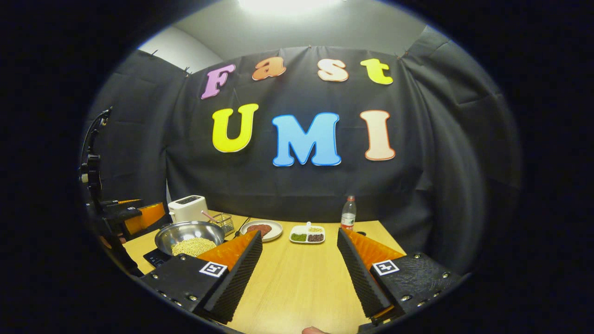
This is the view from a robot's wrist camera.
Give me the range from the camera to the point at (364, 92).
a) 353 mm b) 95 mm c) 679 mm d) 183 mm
c)
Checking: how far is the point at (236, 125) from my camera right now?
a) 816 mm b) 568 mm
a)
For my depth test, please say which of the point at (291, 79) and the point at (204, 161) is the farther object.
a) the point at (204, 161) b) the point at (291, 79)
a)
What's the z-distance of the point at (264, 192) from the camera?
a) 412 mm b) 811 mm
b)
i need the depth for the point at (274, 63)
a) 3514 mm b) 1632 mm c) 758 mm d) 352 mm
c)
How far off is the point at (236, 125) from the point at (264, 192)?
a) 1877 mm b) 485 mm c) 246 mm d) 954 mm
b)
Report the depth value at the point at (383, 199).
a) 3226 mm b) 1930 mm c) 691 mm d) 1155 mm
c)
